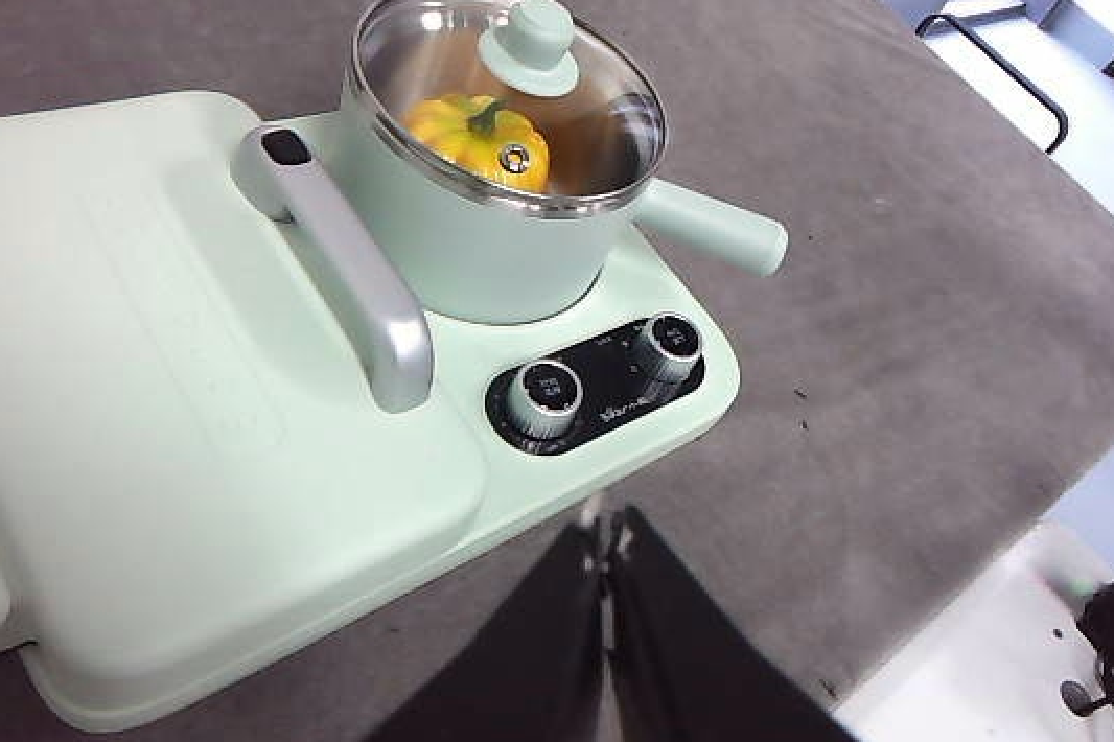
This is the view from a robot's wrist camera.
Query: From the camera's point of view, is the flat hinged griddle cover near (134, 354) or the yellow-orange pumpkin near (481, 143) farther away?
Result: The yellow-orange pumpkin is the farther one.
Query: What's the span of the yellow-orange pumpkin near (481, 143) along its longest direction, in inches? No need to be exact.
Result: Roughly 3 in.
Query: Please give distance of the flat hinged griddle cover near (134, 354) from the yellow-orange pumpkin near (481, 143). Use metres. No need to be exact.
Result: About 0.17 m.
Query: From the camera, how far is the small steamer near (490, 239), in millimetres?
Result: Roughly 425 mm from the viewpoint.
